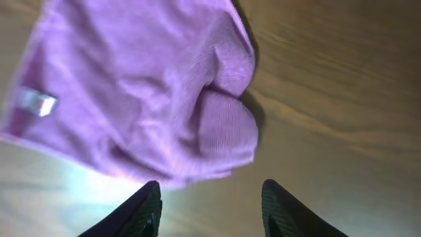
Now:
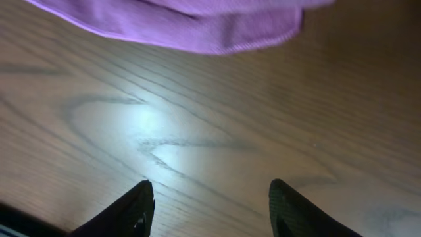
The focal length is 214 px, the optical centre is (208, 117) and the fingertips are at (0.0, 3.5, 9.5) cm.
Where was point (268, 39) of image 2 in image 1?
[217, 174]
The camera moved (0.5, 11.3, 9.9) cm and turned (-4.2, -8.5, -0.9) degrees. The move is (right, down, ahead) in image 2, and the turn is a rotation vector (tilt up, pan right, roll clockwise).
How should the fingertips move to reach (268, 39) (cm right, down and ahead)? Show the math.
Match in image 1: (217, 174)
Lens distortion: small
With the camera's turn undone = (217, 174) rotated by (4.2, 8.5, 0.9) degrees = (248, 159)
Shift in y = 159 − 39 = 120 px
Pixels from centre = 159 − 117 = 42 px
Depth = (focal length × move down − pixels from centre × move ahead) ÷ shift = (214 × 11.3 − 42 × 9.9) ÷ 120 = (2418.2 − 415.8) ÷ 120 = 2002.4 ÷ 120 = 16.7 cm
Right of the camera = (x − centre x) × depth ÷ focal length = (268 − 208) × 16.7 ÷ 214 = 4.7 cm
Down from the camera = (y − centre y) × depth ÷ focal length = (39 − 117) × 16.7 ÷ 214 = -6.1 cm
Offset = (right, down, depth) − fingertips = (4.7, -6.1, 16.7) − (0.0, 3.5, 9.5) = (4.7, -9.6, 7.2) cm
If I closed now, would that point be between the fingertips? no
